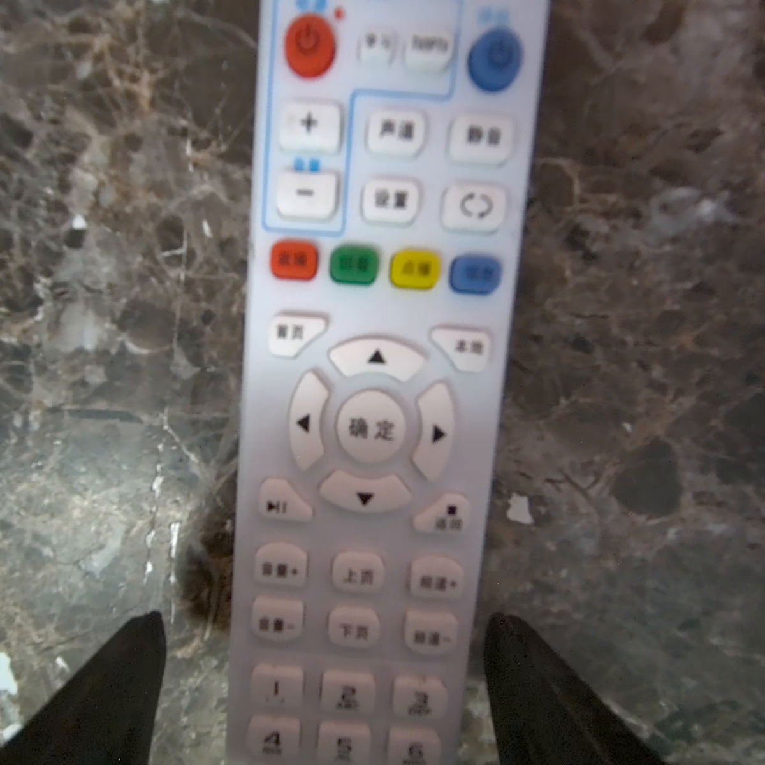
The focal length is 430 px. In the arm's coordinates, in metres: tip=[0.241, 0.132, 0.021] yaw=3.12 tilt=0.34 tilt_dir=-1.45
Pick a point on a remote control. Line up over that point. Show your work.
Remote control: pixel (375, 396)
Spot straight below the gripper: (316, 641)
Offset right in the picture ≈ 0.011 m
Offset up in the picture ≈ 0.052 m
Picture right, in the arm's axes = (cos(yaw), sin(yaw)) = (cos(3.12), sin(3.12)) = (-1.000, 0.022)
Picture up, in the arm's axes = (-sin(yaw), cos(yaw)) = (-0.022, -1.000)
Move = offset right * picture right + offset up * picture up = 0.011 * (-1.000, 0.022) + 0.052 * (-0.022, -1.000) = (-0.012, -0.052) m
New position = tip + move = (0.241, 0.132) + (-0.012, -0.052) = (0.229, 0.080) m
Distance to move = sqrt((-0.012)^2 + (-0.052)^2) = 0.053 m
Lined up before the move (within 0.02 m)? 0.053 >= 0.02, so no
